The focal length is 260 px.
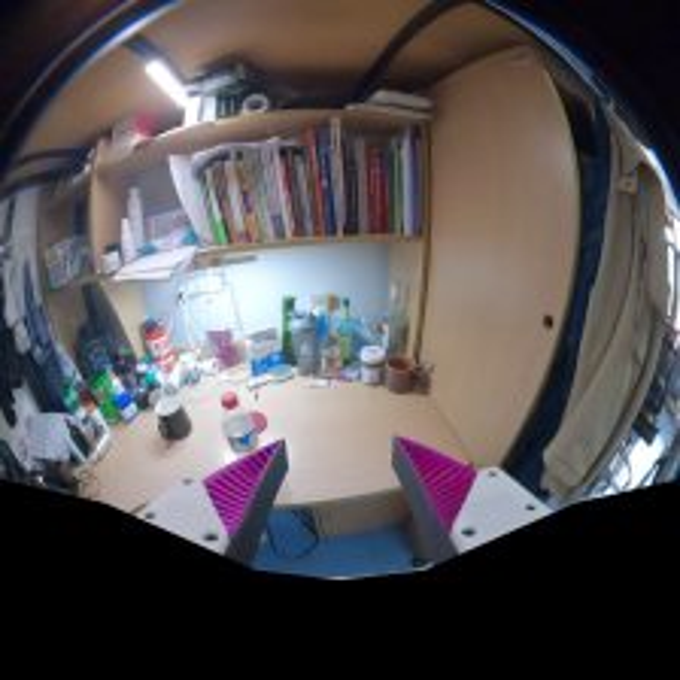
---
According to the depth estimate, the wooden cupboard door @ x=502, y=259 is 44.3 centimeters from the camera.
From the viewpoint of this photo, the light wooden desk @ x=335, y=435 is 69.2 centimeters away.
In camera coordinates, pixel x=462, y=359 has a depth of 63.5 centimeters.
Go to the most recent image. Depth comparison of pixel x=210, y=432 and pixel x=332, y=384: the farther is pixel x=332, y=384.
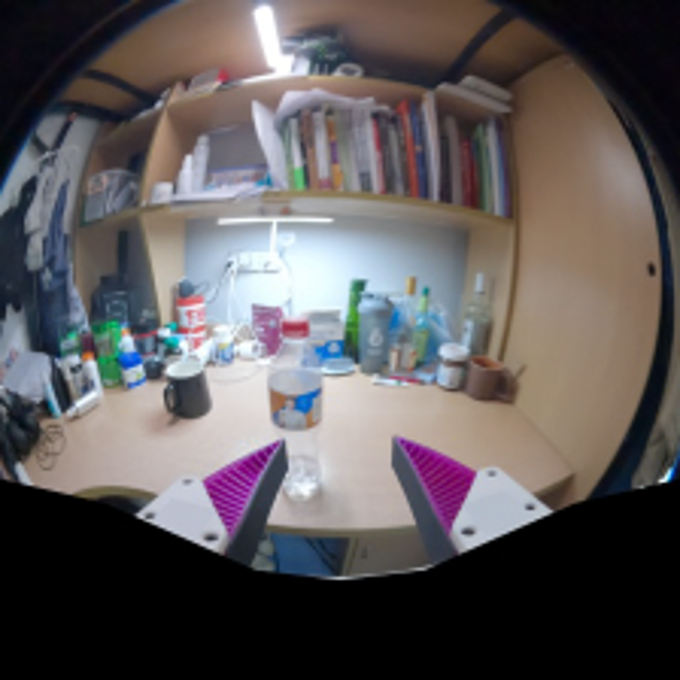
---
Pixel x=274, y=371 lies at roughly 29.0 centimeters from the camera.
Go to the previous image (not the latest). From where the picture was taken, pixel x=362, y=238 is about 67.7 centimeters away.
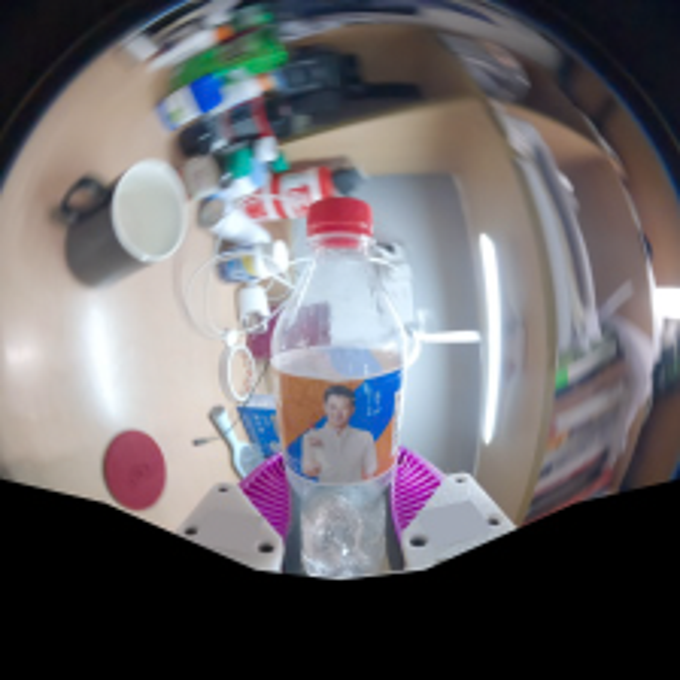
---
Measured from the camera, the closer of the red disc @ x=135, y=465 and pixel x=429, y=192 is the red disc @ x=135, y=465.
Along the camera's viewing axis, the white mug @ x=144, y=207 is 15.0 centimeters out.
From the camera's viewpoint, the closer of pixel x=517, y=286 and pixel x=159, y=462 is pixel x=159, y=462.
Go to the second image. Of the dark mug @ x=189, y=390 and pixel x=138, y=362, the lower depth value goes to the dark mug @ x=189, y=390.
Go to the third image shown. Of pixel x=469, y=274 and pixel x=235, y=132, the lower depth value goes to pixel x=235, y=132.
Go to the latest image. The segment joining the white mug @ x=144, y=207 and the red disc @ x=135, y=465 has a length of 25.1 centimeters.
